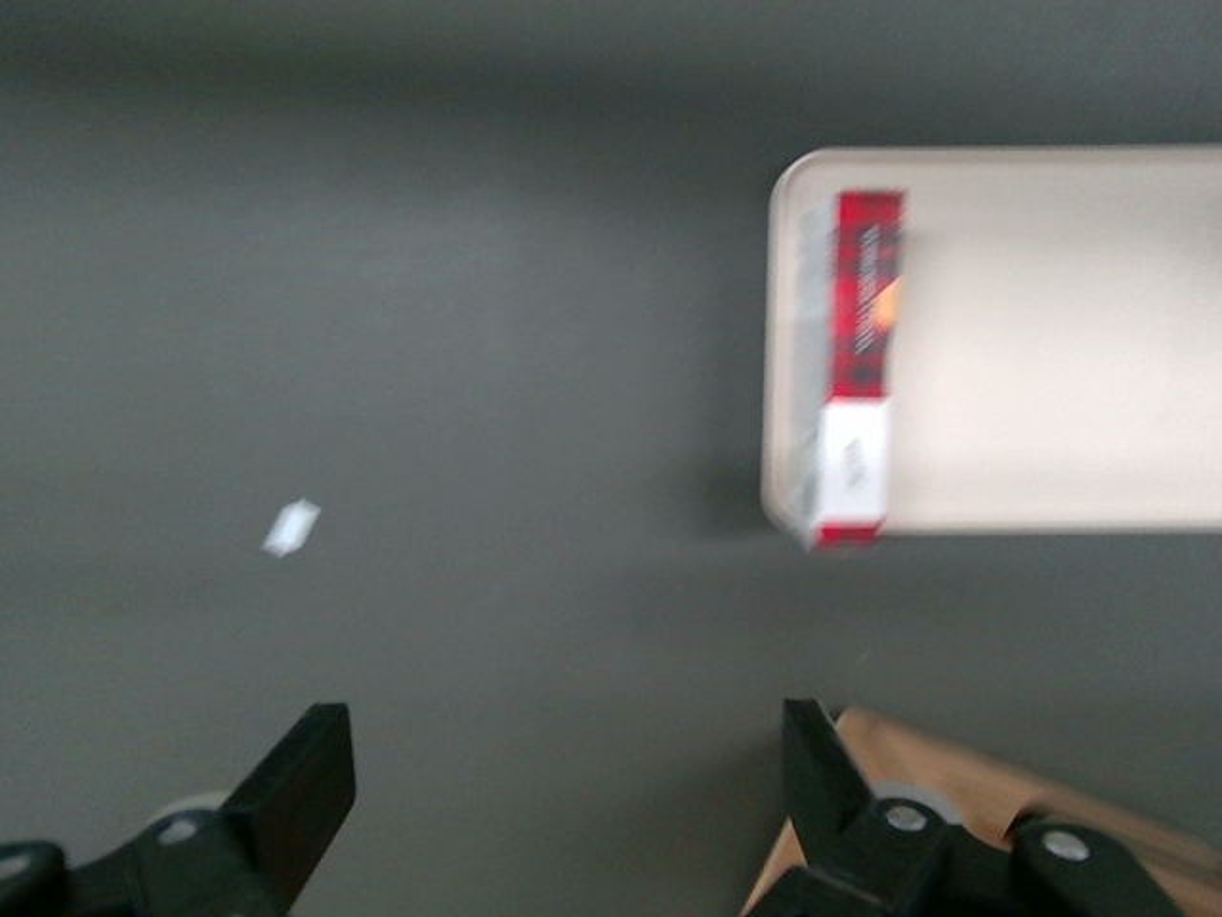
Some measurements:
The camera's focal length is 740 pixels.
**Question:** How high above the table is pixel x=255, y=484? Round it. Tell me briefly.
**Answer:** Pixel x=255, y=484 is 0 cm above the table.

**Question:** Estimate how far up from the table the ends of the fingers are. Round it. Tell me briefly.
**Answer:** The fingertips are 39 cm off the table.

